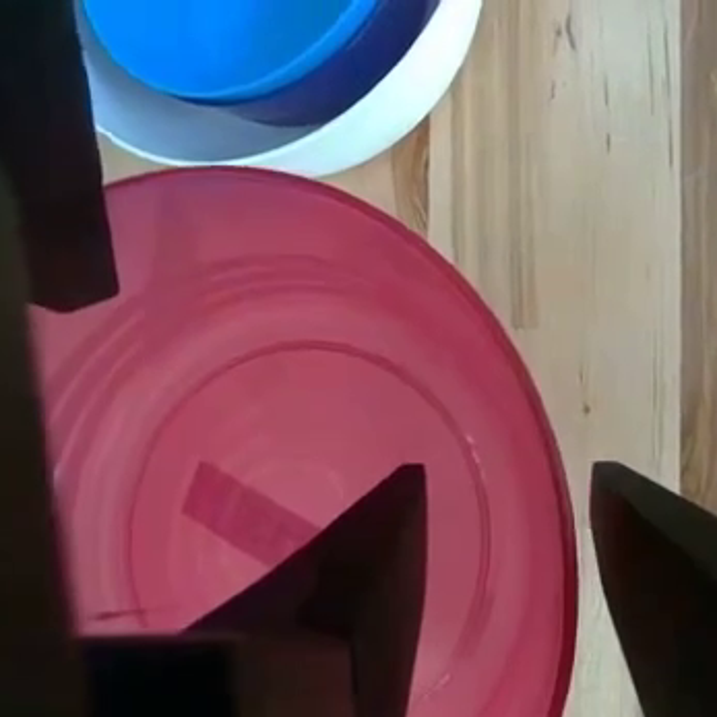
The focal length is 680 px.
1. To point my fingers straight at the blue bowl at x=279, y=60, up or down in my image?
up
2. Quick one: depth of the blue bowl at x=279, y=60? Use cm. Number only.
19.9
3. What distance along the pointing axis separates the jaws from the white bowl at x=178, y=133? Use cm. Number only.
13.8
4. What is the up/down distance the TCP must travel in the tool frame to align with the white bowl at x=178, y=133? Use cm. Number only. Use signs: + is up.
+5.2
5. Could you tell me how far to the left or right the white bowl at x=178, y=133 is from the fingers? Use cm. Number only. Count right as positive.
-10.4
